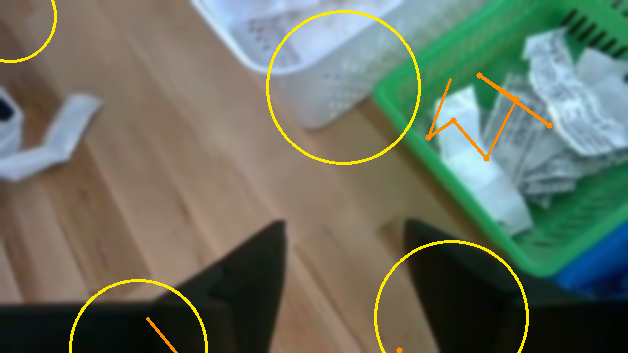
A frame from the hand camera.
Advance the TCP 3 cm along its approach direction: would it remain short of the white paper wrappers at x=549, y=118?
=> yes
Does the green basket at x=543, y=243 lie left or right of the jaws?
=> right
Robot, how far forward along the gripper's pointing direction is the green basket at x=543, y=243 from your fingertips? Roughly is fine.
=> approx. 3 cm
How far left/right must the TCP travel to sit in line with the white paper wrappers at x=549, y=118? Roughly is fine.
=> right by 11 cm
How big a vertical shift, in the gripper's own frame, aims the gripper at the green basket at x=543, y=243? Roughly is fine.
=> down by 2 cm
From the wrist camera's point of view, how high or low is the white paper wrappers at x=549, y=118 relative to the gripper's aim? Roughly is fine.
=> up by 3 cm
